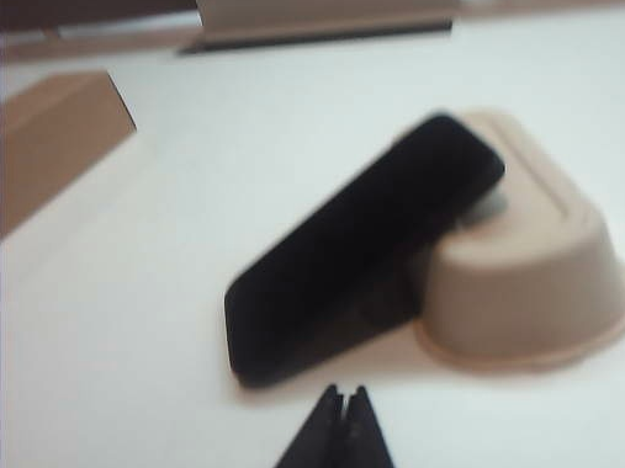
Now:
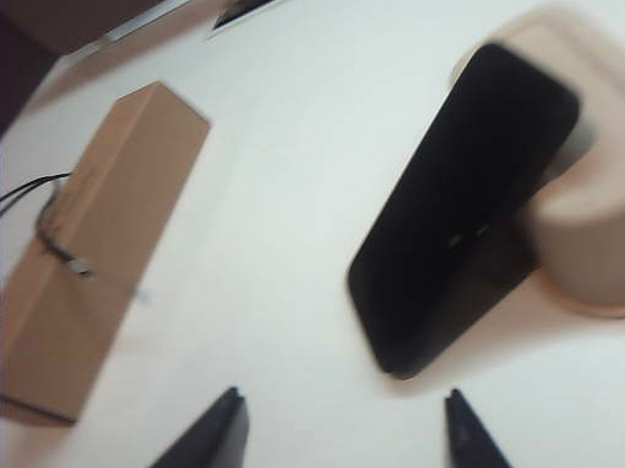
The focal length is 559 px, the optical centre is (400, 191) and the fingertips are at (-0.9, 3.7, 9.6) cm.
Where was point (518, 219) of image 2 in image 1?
[417, 263]
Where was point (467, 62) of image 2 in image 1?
[418, 126]
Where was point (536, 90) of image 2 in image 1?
[470, 154]
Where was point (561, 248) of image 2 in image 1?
[449, 295]
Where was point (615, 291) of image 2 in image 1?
[483, 345]
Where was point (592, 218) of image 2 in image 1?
[487, 268]
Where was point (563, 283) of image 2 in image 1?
[438, 332]
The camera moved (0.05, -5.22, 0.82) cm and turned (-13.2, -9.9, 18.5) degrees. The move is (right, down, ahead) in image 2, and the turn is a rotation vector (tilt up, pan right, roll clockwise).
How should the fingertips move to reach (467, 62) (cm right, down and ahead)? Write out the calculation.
Match in image 1: (418, 126)
Lens distortion: small
With the camera's turn undone = (418, 126) rotated by (13.2, 9.9, -18.5) degrees = (473, -30)
Shift in y = -30 − 62 = -92 px
Pixels from centre = -30 − 191 = -221 px
Depth = (focal length × move down − pixels from centre × move ahead) ÷ shift = (559 × (-5.22) − (-221) × 0.82) ÷ (-92) = (-2917.98 − (-181.22)) ÷ (-92) = -2736.76 ÷ (-92) = 29.7 cm
Right of the camera = (x − centre x) × depth ÷ focal length = (467 − 400) × 29.7 ÷ 559 = 3.6 cm
Down from the camera = (y − centre y) × depth ÷ focal length = (62 − 191) × 29.7 ÷ 559 = -6.9 cm
From the fingertips = (right, down, depth) − fingertips = (3.6, -6.9, 29.7) − (-0.9, 3.7, 9.6) = (4.5, -10.6, 20.1) cm
Between the fingers? no
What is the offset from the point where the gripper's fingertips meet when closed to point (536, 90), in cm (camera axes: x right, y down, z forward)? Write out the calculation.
Match in image 1: (470, 154)
Lens distortion: small
With the camera's turn undone = (470, 154) rotated by (13.2, 9.9, -18.5) degrees = (537, -21)
Shift in y = -21 − 90 = -111 px
Pixels from centre = -21 − 191 = -212 px
Depth = (focal length × move down − pixels from centre × move ahead) ÷ shift = (559 × (-5.22) − (-212) × 0.82) ÷ (-111) = (-2917.98 − (-173.84)) ÷ (-111) = -2744.14 ÷ (-111) = 24.7 cm
Right of the camera = (x − centre x) × depth ÷ focal length = (536 − 400) × 24.7 ÷ 559 = 6.0 cm
Down from the camera = (y − centre y) × depth ÷ focal length = (90 − 191) × 24.7 ÷ 559 = -4.5 cm
From the fingertips = (right, down, depth) − fingertips = (6.0, -4.5, 24.7) − (-0.9, 3.7, 9.6) = (6.9, -8.2, 15.1) cm
Between the fingers? no
